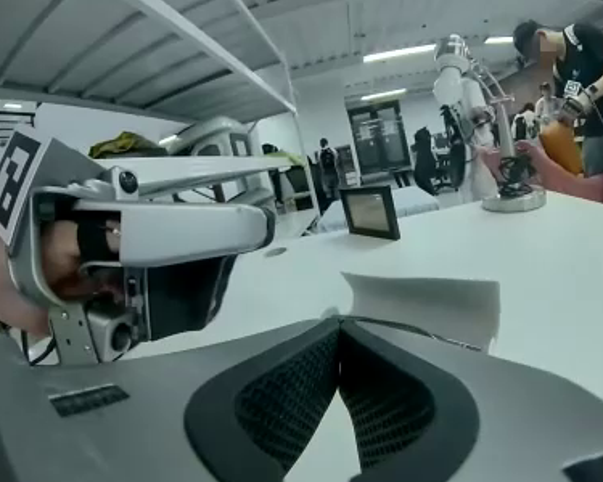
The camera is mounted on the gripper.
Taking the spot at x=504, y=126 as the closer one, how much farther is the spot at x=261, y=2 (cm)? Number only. 150.6
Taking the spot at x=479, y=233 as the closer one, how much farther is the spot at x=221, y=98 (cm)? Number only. 79.9
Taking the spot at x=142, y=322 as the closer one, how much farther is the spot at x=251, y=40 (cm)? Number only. 111.0
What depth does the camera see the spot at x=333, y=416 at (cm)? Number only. 17.2
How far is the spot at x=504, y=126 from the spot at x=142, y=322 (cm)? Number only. 61.6
